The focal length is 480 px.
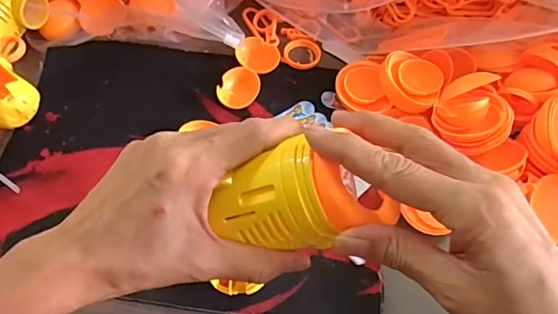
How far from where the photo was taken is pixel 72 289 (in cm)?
23.3

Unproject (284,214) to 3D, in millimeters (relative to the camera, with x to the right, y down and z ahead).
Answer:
(3, 28, 237)

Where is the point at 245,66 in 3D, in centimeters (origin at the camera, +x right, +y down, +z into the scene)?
(-3.0, -8.2, 43.6)

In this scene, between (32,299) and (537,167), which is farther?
(537,167)

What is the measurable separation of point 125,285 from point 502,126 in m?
0.311

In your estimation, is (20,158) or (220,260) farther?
(20,158)

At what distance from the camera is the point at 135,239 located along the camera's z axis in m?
0.235

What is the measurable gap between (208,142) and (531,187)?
27.2cm

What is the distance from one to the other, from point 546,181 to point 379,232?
0.226 m

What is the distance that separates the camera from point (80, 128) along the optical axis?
416 mm

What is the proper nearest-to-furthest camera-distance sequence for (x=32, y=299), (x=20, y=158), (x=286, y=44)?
1. (x=32, y=299)
2. (x=20, y=158)
3. (x=286, y=44)

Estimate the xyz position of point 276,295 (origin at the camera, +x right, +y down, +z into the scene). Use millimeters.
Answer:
(-2, 103, 360)

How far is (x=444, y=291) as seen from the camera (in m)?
0.209

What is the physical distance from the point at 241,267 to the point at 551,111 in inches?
11.23

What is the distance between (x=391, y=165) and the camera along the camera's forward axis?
21.3 cm

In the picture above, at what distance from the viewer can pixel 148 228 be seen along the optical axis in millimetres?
235

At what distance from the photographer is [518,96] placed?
412 millimetres

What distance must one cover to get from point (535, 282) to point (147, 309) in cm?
26.6

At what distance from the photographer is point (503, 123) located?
0.389 metres

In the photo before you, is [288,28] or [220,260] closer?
[220,260]

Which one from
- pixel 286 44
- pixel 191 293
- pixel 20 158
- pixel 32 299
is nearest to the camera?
pixel 32 299

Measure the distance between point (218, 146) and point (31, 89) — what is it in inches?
8.97

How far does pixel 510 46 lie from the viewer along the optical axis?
0.424 metres
